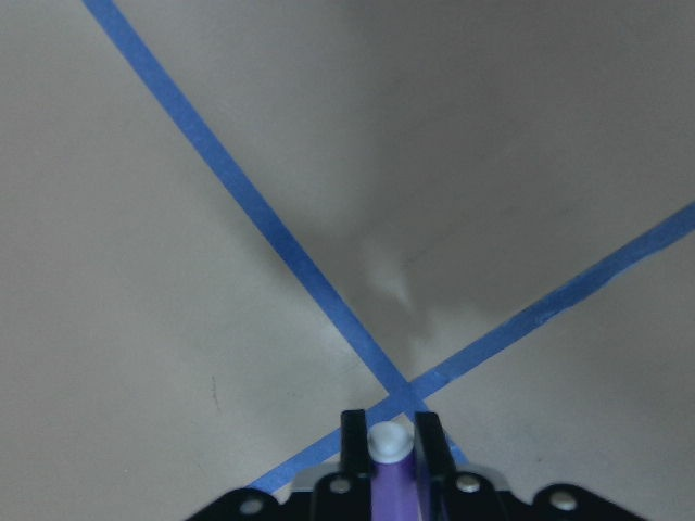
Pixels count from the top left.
Find out if point (456, 504) is farther than 4.6cm from the camera
A: No B: Yes
-> B
Find out if point (274, 399) is farther than 33cm from the camera
A: Yes B: No
-> B
Find out if point (363, 398) is farther than 14cm from the camera
A: Yes B: No
-> A
Find out if point (50, 39) is farther than 15cm from the camera
A: Yes B: No
-> A
Find out if point (463, 128) is farther than 40cm from the camera
A: Yes B: No
-> B
